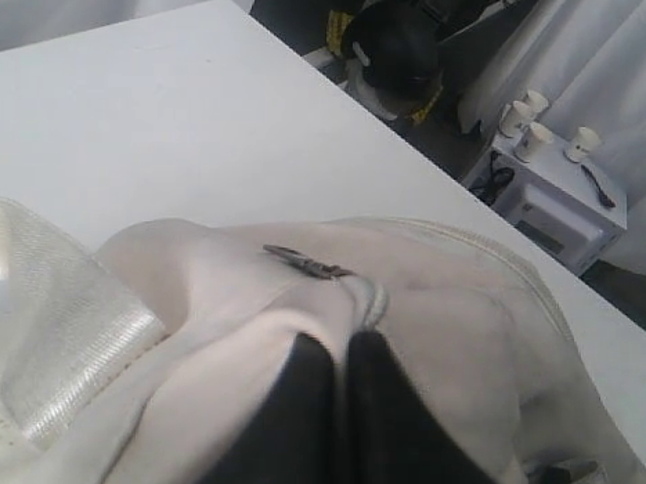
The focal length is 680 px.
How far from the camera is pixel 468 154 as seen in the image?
84.07 inches

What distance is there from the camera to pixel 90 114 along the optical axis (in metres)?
0.507

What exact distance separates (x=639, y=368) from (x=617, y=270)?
1.559 m

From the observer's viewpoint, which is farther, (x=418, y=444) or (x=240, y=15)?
(x=240, y=15)

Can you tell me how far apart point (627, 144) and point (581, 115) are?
156 mm

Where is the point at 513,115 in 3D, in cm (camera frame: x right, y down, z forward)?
(52.0, -34.5, 183.9)

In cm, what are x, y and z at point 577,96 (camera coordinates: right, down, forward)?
(73.9, -42.4, 195.9)

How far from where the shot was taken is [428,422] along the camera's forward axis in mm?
88

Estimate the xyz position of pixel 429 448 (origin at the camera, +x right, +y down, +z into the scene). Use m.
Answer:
(0.012, 0.024, 0.081)

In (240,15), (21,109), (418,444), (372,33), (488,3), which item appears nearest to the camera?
(418,444)

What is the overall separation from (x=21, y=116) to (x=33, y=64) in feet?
0.213

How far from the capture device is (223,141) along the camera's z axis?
1.801 ft

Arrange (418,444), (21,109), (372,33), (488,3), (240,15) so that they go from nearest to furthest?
1. (418,444)
2. (21,109)
3. (240,15)
4. (372,33)
5. (488,3)

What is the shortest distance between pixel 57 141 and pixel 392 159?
295mm

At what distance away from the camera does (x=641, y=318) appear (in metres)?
1.900

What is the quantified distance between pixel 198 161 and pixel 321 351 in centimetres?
43.1

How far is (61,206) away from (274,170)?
173mm

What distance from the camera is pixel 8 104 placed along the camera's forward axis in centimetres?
48.1

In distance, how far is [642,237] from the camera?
1.909m

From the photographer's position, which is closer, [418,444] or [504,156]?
[418,444]

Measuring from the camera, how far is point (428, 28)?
1.594 m

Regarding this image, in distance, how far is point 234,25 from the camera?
0.679m

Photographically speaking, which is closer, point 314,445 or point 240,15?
point 314,445
